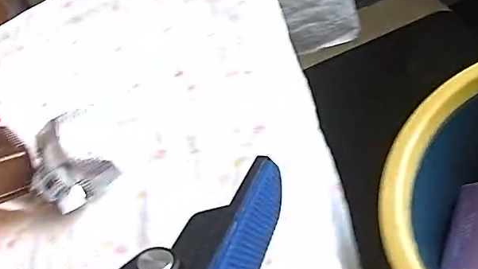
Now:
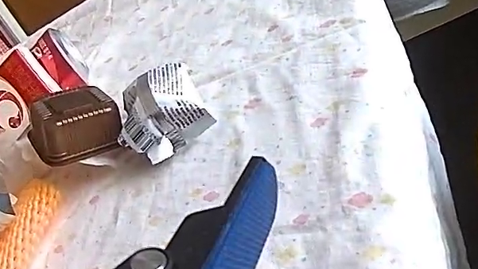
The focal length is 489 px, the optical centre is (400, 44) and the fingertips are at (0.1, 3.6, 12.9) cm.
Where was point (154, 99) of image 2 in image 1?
[63, 149]
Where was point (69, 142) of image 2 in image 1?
out of view
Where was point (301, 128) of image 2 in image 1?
[204, 184]
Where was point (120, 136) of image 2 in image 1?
[33, 182]
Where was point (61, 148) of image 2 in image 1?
out of view
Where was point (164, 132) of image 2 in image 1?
[74, 181]
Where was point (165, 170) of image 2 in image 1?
[77, 219]
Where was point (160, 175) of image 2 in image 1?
[72, 224]
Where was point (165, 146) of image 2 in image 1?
[75, 195]
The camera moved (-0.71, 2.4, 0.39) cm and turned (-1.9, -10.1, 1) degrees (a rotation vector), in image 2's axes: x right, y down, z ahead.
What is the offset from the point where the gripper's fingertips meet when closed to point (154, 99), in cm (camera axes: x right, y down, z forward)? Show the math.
In image 1: (63, 149)
Lens distortion: too large to triangulate
Depth by eye ≈ 26.6 cm
Right of the camera ≈ -14.7 cm
Down from the camera ≈ 3.3 cm
From the fingertips = (right, down, depth) − fingertips = (-14.7, 3.3, 26.6) − (0.1, 3.6, 12.9) = (-14.8, -0.3, 13.7) cm
Would the fingertips close on that exact spot? no
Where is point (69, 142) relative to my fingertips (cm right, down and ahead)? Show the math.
In image 1: out of view, so can't triangulate
Depth by eye ≈ 25.5 cm
Right of the camera ≈ -21.1 cm
Down from the camera ≈ 6.2 cm
From the fingertips = (right, down, depth) − fingertips = (-21.1, 6.2, 25.5) − (0.1, 3.6, 12.9) = (-21.2, 2.6, 12.6) cm
Would the fingertips close on that exact spot? no
